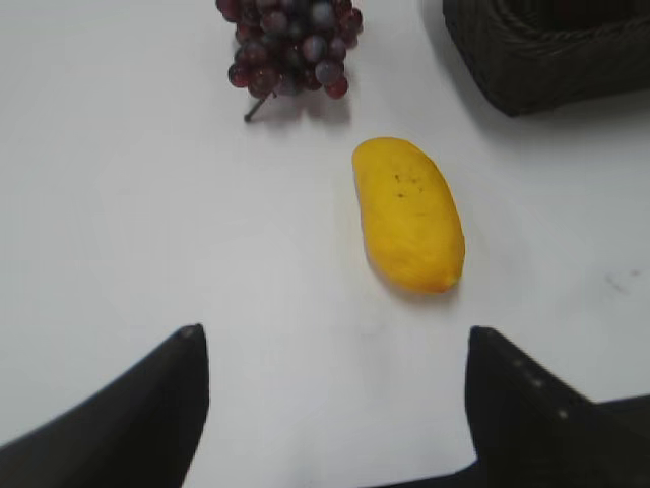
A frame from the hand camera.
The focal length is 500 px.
Of the spot at pixel column 506, row 112 and the spot at pixel column 376, row 278, the one farther from the camera is the spot at pixel column 506, row 112.
In this photo, of the spot at pixel column 42, row 65 and the spot at pixel column 367, row 444, the more distant one is the spot at pixel column 42, row 65.
The camera sees the spot at pixel column 337, row 180 at a depth of 15 in.
The spot at pixel column 276, row 16 lies at roughly 14 in from the camera.
